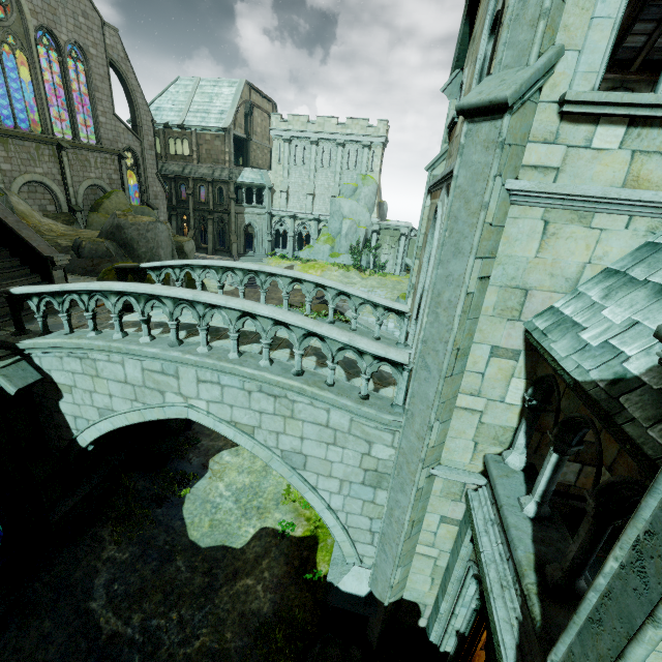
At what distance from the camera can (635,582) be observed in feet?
7.31

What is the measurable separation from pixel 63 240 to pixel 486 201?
17868 millimetres

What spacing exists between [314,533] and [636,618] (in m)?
9.50

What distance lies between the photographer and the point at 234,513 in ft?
36.4

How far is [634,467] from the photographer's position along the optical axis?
2852 mm

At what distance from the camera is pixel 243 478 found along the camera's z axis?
40.8 ft

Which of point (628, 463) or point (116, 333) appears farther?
point (116, 333)

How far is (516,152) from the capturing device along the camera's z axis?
4074 mm

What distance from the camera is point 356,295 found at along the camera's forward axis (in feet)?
28.8

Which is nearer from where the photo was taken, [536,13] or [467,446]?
[536,13]

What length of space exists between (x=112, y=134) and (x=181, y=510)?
32.8 m

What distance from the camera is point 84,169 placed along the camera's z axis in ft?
88.4

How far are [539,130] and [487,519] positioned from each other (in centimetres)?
562

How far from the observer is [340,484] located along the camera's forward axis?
7.07 meters

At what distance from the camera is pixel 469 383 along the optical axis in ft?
17.7

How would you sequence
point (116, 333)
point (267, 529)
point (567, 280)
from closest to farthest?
1. point (567, 280)
2. point (116, 333)
3. point (267, 529)

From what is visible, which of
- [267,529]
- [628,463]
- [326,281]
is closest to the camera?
[628,463]

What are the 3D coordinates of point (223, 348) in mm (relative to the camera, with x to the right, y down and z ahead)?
(-2268, 362, 7012)

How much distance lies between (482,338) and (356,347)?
2064 millimetres

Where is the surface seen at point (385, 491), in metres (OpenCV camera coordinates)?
(1.13, 3.34, 6.88)

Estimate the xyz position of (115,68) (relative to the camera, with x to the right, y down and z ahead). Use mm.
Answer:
(-18702, -22738, 28703)

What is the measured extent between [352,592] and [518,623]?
4.57m
